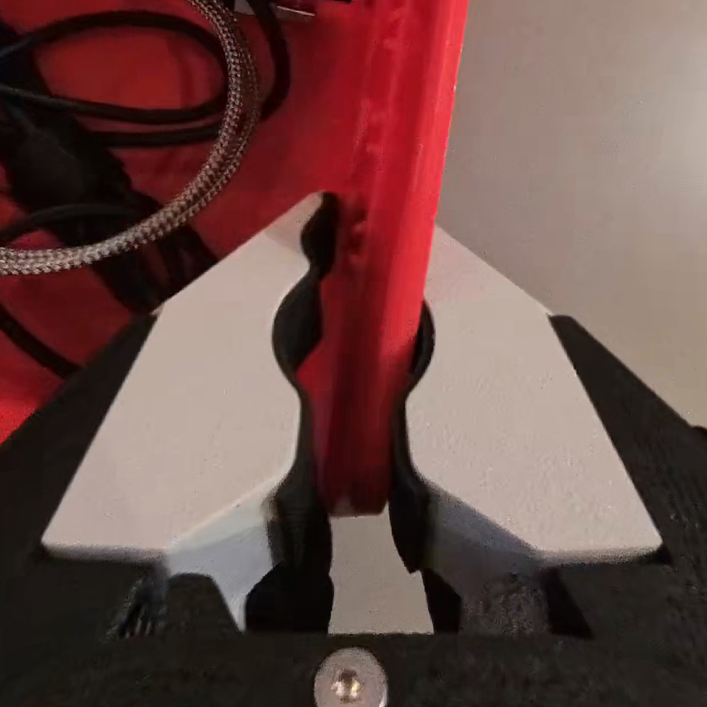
Q: If you measured from the camera, would point x=118, y=565 or point x=200, y=134 be closer? Answer in JSON.
A: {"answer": "point x=118, y=565"}
Q: How far is it from point x=621, y=444 over to point x=661, y=38, in m? Roughly is fine. Answer in JSON.
A: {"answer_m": 0.20}
Q: Looking at this photo, what's the depth of point x=621, y=444, in m? Roughly is fine. Answer in JSON.
A: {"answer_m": 0.08}
